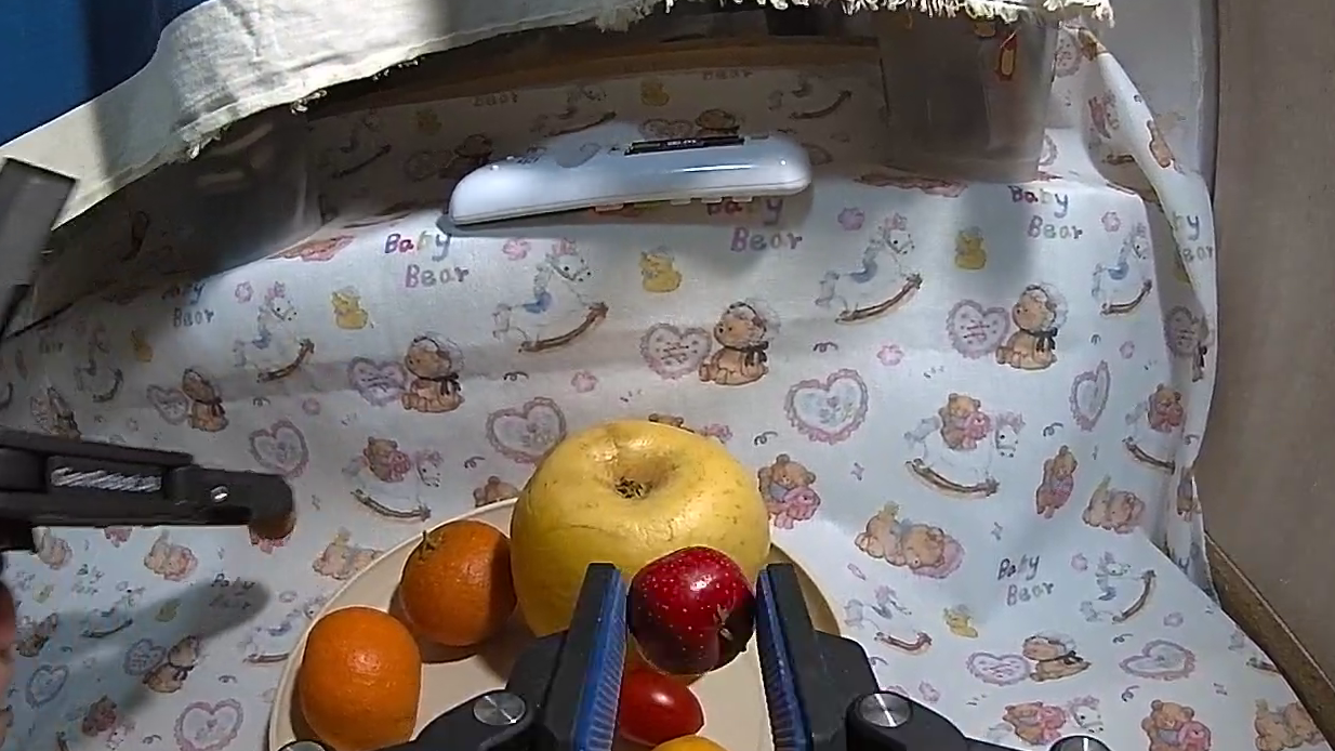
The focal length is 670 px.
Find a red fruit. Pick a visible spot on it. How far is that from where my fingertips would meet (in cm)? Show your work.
Where the fingertips would meet: pixel (696, 595), depth ≈ 12.9 cm
Red fruit: pixel (694, 609), depth ≈ 11.8 cm
Forward = object depth - fingertip depth = 11.8 - 12.9 = -1.1 cm
Right of the fingertips ≈ -0.1 cm
Down from the fingertips ≈ 0.0 cm
Distance = sqrt(forward^2 + right^2 + down^2) = sqrt((-1.1)^2 + (-0.1)^2 + 0.0^2) = 1.1 cm
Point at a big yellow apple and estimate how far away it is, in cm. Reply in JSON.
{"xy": [639, 521], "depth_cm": 19.1}
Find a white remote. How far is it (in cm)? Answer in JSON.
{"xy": [632, 176], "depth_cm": 23.0}
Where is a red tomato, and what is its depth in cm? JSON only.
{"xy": [659, 710], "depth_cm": 18.5}
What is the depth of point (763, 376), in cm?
28.1
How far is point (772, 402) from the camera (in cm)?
28.6
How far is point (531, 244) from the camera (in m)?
0.247
